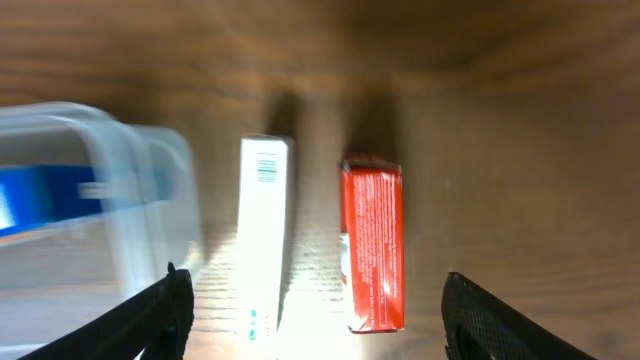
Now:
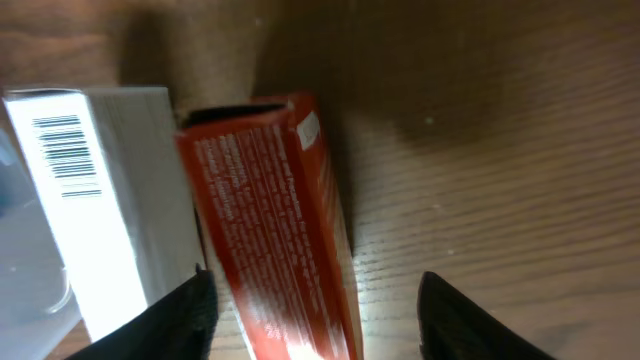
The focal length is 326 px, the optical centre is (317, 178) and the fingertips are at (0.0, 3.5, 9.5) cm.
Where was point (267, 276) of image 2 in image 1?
[370, 246]
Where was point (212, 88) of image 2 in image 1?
[321, 142]
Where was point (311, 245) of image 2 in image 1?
[396, 233]
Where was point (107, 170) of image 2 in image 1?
[283, 182]
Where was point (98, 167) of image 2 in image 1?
[278, 180]
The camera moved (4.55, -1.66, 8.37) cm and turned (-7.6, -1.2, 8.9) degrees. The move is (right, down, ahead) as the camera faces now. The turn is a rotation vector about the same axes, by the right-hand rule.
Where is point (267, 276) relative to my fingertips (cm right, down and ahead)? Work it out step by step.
In image 1: (370, 246)
Lens distortion: small
With the camera's turn undone = (370, 246) rotated by (7.6, 1.2, -8.9) degrees = (383, 193)
Shift in x = 383 - 267 = 116 px
Pixels from centre = 383 - 317 = 66 px
Depth = (focal length * move right - pixels from centre * move ahead) / shift = (326 * 4.55 - 66 * 8.37) / 116 = (1483.3 - 552.42) / 116 = 930.88 / 116 = 8.0 cm
Right of the camera = (x - centre x) * depth / focal length = (267 - 317) * 8.0 / 326 = -1.2 cm
Down from the camera = (y - centre y) * depth / focal length = (276 - 178) * 8.0 / 326 = 2.4 cm
From the fingertips = (right, down, depth) - fingertips = (-1.2, 2.4, 8.0) - (0.0, 3.5, 9.5) = (-1.2, -1.1, -1.5) cm
Would the fingertips close on that exact spot? maybe
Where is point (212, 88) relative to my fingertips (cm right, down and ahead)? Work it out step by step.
In image 1: (321, 142)
Lens distortion: small
With the camera's turn undone = (321, 142) rotated by (7.6, 1.2, -8.9) degrees = (319, 97)
Shift in x = 319 - 212 = 107 px
Pixels from centre = 319 - 317 = 2 px
Depth = (focal length * move right - pixels from centre * move ahead) / shift = (326 * 4.55 - 2 * 8.37) / 107 = (1483.3 - 16.74) / 107 = 1466.56 / 107 = 13.7 cm
Right of the camera = (x - centre x) * depth / focal length = (212 - 317) * 13.7 / 326 = -4.4 cm
Down from the camera = (y - centre y) * depth / focal length = (88 - 178) * 13.7 / 326 = -3.8 cm
From the fingertips = (right, down, depth) - fingertips = (-4.4, -3.8, 13.7) - (0.0, 3.5, 9.5) = (-4.4, -7.3, 4.2) cm
Would the fingertips close on that exact spot? no
